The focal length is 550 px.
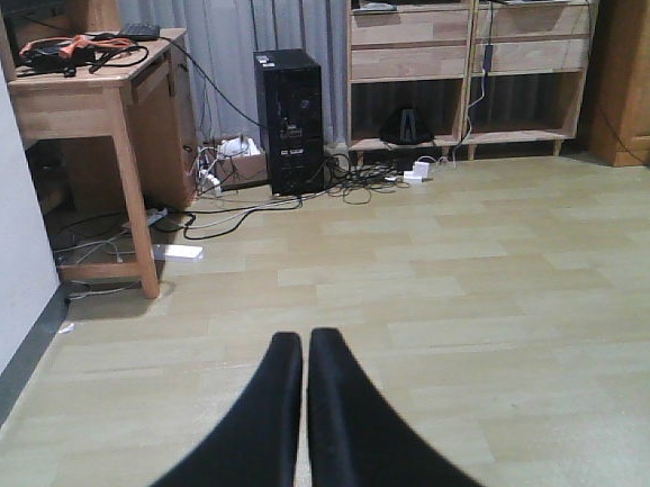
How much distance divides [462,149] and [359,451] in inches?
114.24

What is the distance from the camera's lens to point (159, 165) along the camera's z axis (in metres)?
2.245

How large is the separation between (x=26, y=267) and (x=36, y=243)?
90 millimetres

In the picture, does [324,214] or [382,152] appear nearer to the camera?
[324,214]

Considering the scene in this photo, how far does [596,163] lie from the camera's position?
2973 millimetres

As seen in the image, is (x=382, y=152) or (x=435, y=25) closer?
(x=435, y=25)

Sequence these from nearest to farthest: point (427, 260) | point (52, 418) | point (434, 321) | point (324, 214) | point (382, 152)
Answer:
1. point (52, 418)
2. point (434, 321)
3. point (427, 260)
4. point (324, 214)
5. point (382, 152)

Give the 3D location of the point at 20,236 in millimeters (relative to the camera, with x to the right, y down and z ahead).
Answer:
(-781, -17, 1416)

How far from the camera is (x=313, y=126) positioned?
93.54 inches

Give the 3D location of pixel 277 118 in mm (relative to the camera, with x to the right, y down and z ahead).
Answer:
(-200, -523, 2316)

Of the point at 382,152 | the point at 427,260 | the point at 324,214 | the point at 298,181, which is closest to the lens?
the point at 427,260

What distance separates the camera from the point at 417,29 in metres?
2.439

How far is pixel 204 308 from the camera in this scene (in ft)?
5.585

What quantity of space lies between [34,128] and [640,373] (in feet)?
5.667

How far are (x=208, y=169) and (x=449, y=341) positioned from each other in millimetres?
1498

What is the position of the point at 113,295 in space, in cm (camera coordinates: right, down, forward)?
(-67.9, 16.6, 177.5)

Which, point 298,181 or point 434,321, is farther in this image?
point 298,181

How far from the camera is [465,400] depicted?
1426mm

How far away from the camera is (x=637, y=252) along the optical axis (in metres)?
2.130

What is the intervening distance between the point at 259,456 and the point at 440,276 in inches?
77.48

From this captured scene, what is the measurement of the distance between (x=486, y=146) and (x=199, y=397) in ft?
7.820

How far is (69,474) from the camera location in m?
1.167

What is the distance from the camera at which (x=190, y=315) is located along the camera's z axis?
167.2 centimetres
